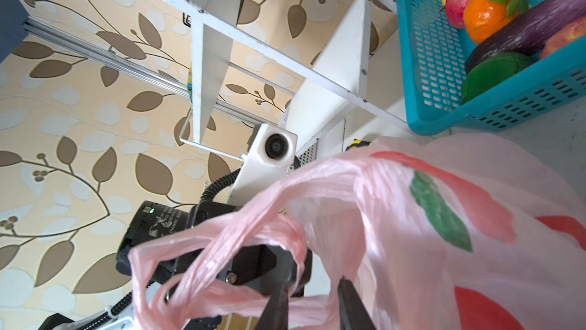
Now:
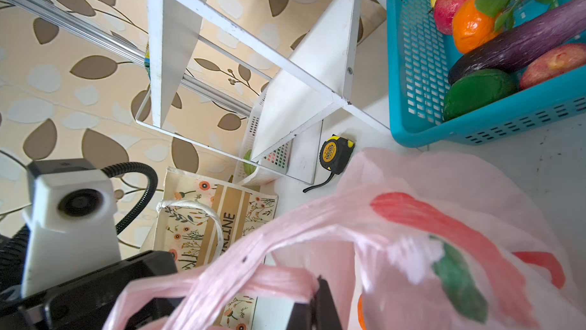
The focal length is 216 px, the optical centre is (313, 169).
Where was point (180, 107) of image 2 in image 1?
[214, 129]
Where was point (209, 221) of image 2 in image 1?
hidden
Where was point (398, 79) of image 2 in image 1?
[412, 74]
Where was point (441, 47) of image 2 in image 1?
[456, 41]
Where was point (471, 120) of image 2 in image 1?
[485, 99]
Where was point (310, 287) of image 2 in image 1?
moved
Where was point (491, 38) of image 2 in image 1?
[505, 24]
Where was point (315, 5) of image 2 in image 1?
[331, 22]
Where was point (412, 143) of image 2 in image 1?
[427, 131]
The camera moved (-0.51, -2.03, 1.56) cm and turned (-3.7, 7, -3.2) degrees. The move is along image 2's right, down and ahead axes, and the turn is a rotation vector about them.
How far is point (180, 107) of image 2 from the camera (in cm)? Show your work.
Match in image 1: (214, 129)
Lens distortion: small
With the camera's turn undone = (214, 129) rotated by (3.7, -7, 3.2) degrees = (181, 104)
Parallax in y = 104 - 107 = -3 px, too small to triangulate
Estimated depth ≈ 80.2 cm
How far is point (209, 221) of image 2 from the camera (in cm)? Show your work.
Match in image 1: hidden, so can't triangulate
Estimated depth ≈ 57.0 cm
